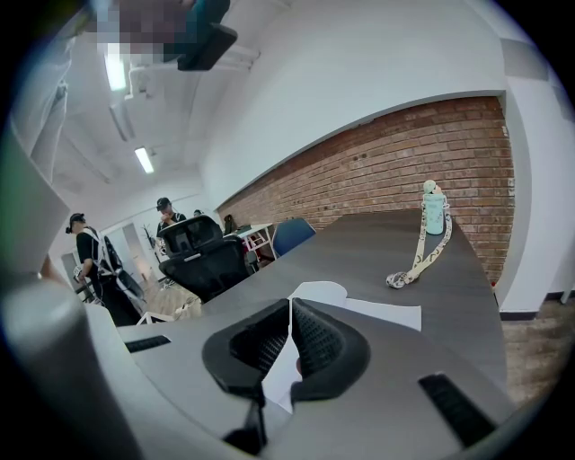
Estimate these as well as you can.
- Which one's nearer, the spot at (333, 117) or the spot at (343, 203)?
- The spot at (333, 117).
- Which one's nearer, the spot at (182, 183) or the spot at (252, 252)?
- The spot at (252, 252).
- Which one's nearer, the spot at (388, 300) or the spot at (303, 164)?
- The spot at (388, 300).
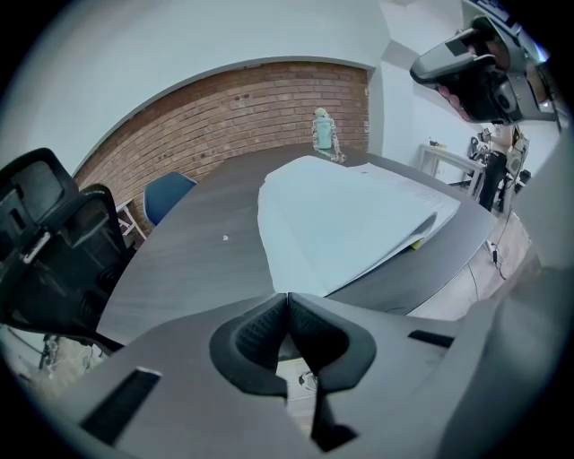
- Which one's nearer, the spot at (352, 130) or the spot at (274, 100)?
- The spot at (274, 100).
- Which one's nearer, the dark table at (197, 261) or the spot at (207, 214)?
- The dark table at (197, 261).
- Which one's nearer, the spot at (216, 136) or the spot at (178, 294)?
- The spot at (178, 294).
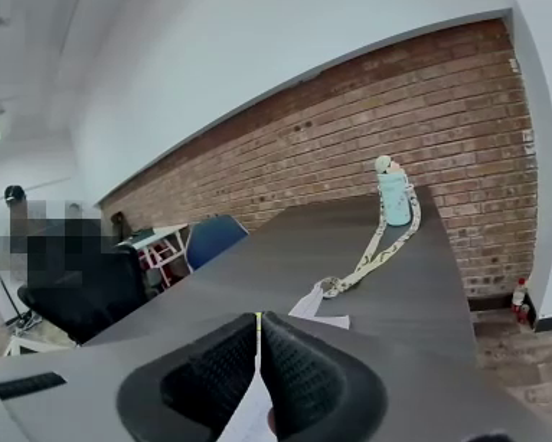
- Which one's nearer, the lanyard at (366, 261) or the spot at (157, 141)?
- The lanyard at (366, 261).
- Which one's nearer, the book at (319, 305) or the spot at (251, 89)?
- The book at (319, 305).
- Which one's nearer, the spot at (226, 288) or the spot at (131, 156)?
- The spot at (226, 288).
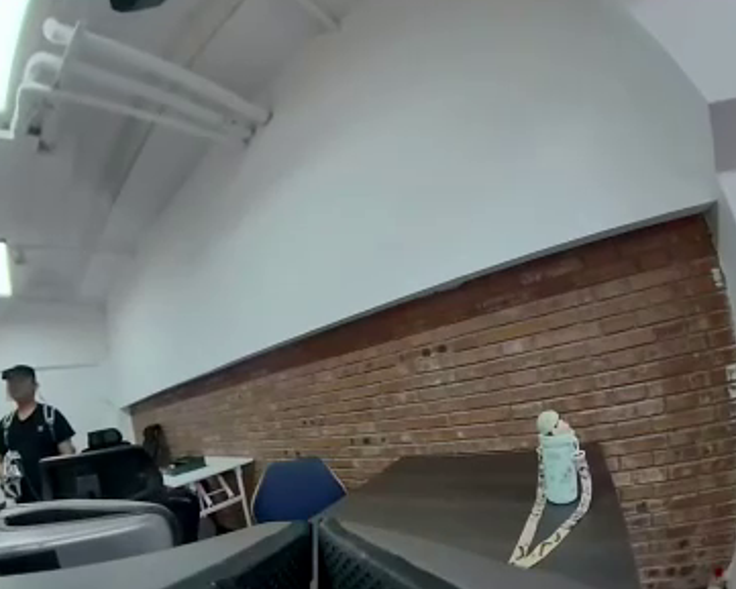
- Which one's nearer, the blue chair at (298, 492) or the spot at (510, 534)?
- The spot at (510, 534).
- Which one's nearer, the spot at (445, 98) or the spot at (68, 129)?
- The spot at (445, 98).
- Which one's nearer, the spot at (141, 451) or the spot at (498, 357)?
- The spot at (141, 451).
